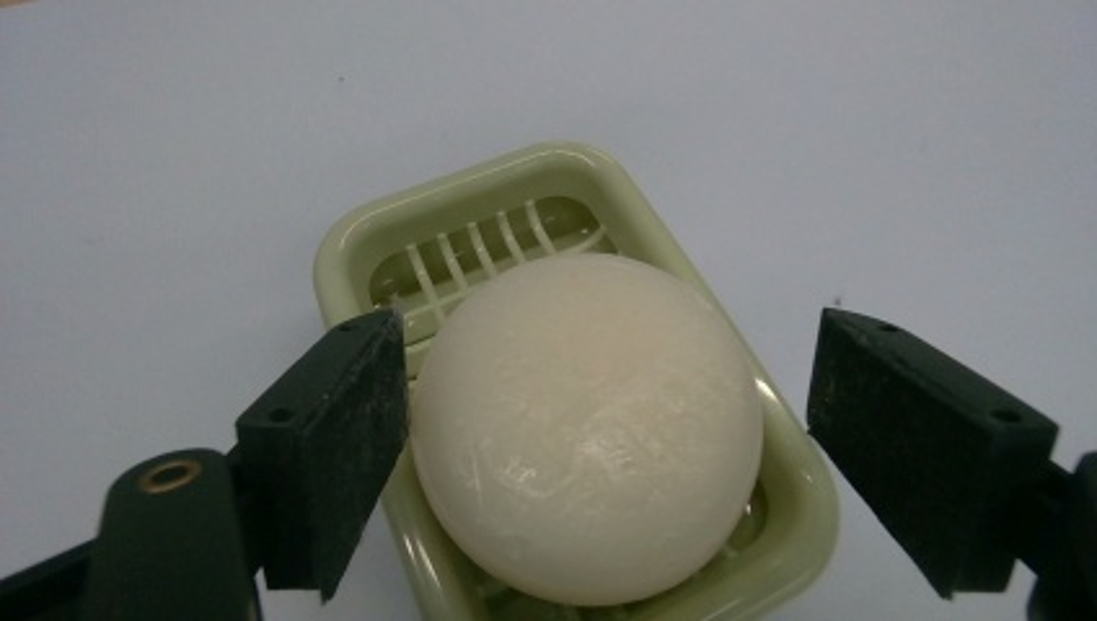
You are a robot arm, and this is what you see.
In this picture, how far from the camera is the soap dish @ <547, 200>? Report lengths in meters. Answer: Estimated at 0.158 meters.
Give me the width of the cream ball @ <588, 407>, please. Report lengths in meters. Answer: It's about 0.061 meters across.
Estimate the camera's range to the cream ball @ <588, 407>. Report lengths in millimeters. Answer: Maybe 99 millimeters.
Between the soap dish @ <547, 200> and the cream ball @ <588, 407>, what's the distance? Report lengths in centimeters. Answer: 7.6 centimeters or so.
